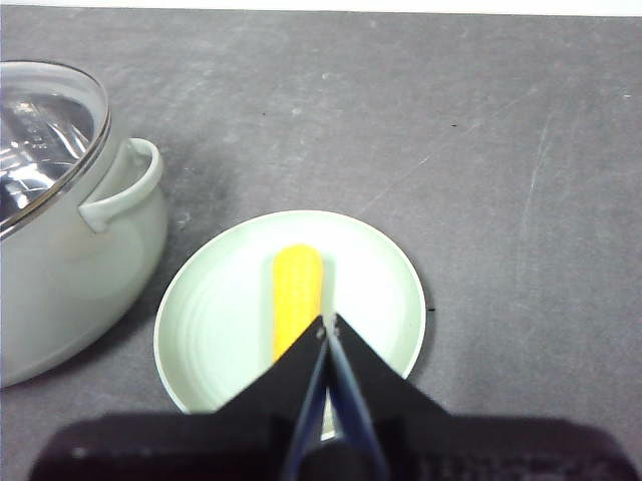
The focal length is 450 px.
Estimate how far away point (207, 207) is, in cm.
45.6
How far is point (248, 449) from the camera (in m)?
0.052
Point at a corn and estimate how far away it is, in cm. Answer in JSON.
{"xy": [295, 295], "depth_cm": 33.0}
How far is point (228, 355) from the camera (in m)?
0.342
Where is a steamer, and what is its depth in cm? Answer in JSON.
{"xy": [60, 241], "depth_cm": 28.2}
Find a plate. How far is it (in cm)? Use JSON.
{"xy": [232, 321], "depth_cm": 36.0}
